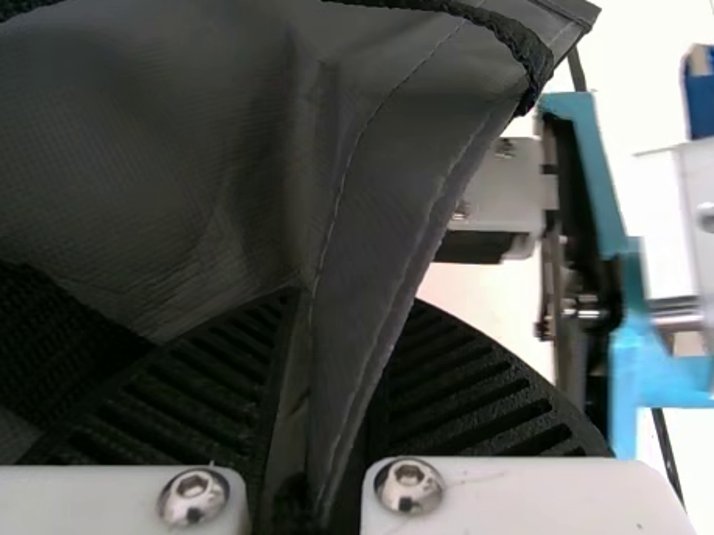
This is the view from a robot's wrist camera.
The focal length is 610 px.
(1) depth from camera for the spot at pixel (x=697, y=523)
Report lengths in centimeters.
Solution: ~53.4 centimeters
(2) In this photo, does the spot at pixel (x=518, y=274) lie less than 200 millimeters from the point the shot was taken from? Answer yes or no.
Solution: No
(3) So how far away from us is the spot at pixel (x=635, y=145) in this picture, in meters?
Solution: ~0.561 meters
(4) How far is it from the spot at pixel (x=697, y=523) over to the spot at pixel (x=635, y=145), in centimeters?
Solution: ~34.9 centimeters
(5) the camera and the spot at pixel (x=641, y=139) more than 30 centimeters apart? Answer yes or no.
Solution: Yes
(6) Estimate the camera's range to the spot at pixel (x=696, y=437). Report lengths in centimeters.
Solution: ~55.1 centimeters
